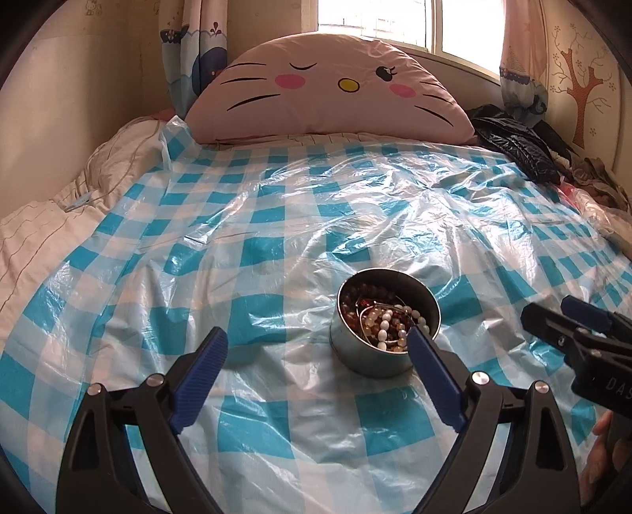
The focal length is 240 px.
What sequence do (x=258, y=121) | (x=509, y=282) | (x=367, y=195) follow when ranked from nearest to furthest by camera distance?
(x=509, y=282) < (x=367, y=195) < (x=258, y=121)

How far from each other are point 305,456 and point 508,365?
220mm

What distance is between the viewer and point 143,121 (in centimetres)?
56.0

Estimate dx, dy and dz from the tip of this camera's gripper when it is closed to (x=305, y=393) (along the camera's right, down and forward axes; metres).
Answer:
(-0.009, 0.069, 0.047)

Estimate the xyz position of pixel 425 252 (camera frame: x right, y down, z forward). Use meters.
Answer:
(0.145, -0.016, 0.303)

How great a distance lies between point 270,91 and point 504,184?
77.3cm

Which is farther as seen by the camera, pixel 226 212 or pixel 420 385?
pixel 226 212

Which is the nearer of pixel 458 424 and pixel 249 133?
pixel 458 424

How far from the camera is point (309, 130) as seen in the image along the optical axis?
0.743m

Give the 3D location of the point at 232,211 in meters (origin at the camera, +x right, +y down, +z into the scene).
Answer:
(-0.149, -0.094, 0.405)

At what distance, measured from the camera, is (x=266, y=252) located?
29.7 cm

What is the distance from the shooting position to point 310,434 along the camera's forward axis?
0.153m

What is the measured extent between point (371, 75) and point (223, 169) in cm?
59.2

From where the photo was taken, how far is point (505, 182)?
521mm

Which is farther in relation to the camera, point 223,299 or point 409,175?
point 409,175

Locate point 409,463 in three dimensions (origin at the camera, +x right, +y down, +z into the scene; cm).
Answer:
(6.9, 14.9, 12.7)

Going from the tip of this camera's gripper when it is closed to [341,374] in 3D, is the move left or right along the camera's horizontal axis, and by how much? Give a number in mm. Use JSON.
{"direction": "right", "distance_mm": 22}

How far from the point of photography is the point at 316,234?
12.67 inches

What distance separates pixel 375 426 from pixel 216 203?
44.3cm

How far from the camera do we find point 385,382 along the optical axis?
191 mm

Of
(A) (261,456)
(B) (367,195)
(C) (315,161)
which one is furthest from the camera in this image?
(C) (315,161)

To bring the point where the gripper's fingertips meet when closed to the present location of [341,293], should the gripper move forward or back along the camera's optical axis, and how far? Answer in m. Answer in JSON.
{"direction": "forward", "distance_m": 0.084}

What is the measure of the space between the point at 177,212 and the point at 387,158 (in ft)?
1.798

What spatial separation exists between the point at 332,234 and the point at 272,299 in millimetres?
135

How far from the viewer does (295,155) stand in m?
0.657

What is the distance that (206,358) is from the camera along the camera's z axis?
0.292 feet

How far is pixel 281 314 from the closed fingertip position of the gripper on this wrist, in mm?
105
